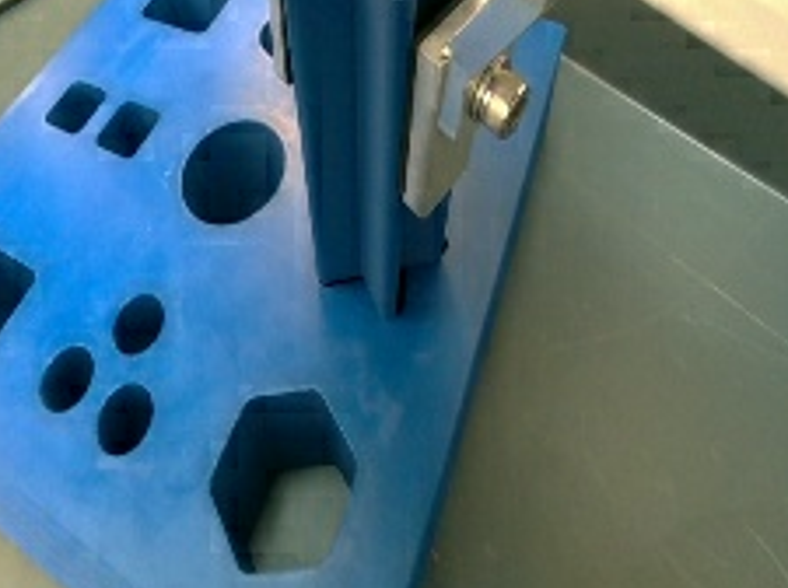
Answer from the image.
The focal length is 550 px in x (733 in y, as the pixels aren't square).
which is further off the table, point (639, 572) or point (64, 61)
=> Point (64, 61)
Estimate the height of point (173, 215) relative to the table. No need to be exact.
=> Approx. 2 in
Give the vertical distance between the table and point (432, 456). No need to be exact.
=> Approx. 2 in
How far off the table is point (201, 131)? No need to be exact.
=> Approx. 2 in
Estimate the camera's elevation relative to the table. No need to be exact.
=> Approx. 8 in
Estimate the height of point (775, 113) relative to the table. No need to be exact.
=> Approx. 1 in
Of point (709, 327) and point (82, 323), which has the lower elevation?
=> Point (709, 327)
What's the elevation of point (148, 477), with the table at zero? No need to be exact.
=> Approx. 2 in
